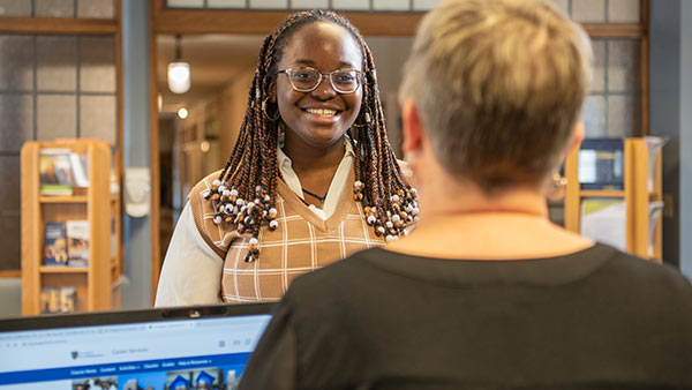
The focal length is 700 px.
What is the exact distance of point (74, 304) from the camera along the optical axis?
3344 mm

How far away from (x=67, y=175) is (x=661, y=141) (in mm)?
3039

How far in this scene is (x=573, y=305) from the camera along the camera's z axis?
515 mm

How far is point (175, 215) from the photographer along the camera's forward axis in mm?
6188

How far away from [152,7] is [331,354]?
143 inches

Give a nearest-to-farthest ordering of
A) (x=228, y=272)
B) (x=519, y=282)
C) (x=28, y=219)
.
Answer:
(x=519, y=282)
(x=228, y=272)
(x=28, y=219)

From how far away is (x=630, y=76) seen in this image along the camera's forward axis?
164 inches

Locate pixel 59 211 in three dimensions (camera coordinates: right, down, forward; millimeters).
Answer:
(-1374, 80, 3340)

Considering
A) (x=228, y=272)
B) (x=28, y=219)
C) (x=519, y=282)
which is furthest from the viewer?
(x=28, y=219)

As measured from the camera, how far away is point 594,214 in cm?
363

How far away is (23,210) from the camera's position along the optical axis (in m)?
3.23

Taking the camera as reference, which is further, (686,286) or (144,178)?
(144,178)

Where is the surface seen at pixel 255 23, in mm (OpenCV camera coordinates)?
(-499, -944, 3840)

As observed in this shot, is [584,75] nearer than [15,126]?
Yes

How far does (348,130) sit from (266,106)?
0.60 ft

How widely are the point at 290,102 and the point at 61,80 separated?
283 centimetres

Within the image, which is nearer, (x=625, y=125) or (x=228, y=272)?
(x=228, y=272)

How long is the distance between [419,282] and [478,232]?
7 centimetres

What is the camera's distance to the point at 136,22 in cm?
377

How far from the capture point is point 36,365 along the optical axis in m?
0.79

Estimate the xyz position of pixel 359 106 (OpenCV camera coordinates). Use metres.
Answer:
(0.03, -0.17, 1.38)

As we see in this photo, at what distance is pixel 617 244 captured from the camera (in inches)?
141

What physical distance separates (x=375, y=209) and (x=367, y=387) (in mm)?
867
